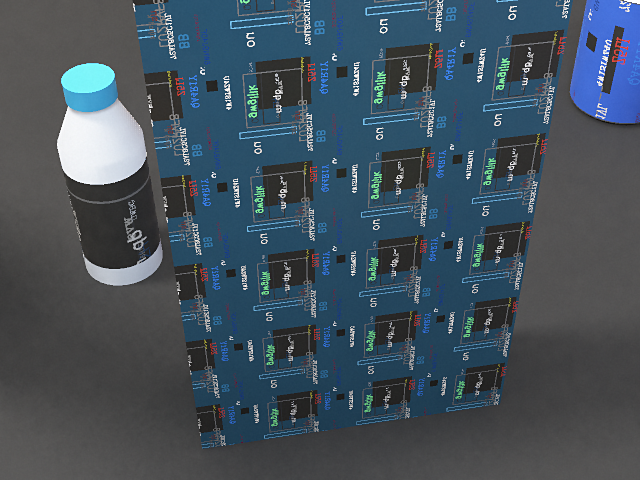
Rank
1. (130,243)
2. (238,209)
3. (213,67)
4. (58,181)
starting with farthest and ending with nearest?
(58,181) → (130,243) → (238,209) → (213,67)

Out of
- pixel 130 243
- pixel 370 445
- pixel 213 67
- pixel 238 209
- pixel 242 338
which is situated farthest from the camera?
pixel 130 243

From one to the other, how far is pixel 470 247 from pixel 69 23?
53.7 centimetres

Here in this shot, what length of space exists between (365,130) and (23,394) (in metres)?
0.286

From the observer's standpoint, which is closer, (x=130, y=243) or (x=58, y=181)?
(x=130, y=243)

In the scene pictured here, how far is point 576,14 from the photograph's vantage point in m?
0.889

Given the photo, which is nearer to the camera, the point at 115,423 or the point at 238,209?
the point at 238,209

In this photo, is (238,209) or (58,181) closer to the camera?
(238,209)

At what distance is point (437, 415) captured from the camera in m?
0.571

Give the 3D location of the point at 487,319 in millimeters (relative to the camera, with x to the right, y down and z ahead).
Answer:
(87, 41, 522)

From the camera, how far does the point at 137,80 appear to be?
821 millimetres

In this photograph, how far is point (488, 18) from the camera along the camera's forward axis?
1.301 feet

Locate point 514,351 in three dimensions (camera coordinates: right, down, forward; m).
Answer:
(0.117, 0.067, 0.605)

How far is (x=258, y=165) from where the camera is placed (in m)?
0.426

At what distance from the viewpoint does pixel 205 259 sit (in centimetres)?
45.8

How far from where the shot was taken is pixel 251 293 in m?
0.478

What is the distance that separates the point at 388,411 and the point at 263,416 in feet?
0.233

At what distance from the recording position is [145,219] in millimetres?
626

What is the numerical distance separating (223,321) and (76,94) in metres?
0.167

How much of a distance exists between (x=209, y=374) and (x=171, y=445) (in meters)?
0.069

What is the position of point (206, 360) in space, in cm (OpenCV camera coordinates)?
(-5.7, 6.1, 50.5)

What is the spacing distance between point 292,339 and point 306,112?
139 millimetres

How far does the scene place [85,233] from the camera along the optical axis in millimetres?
625
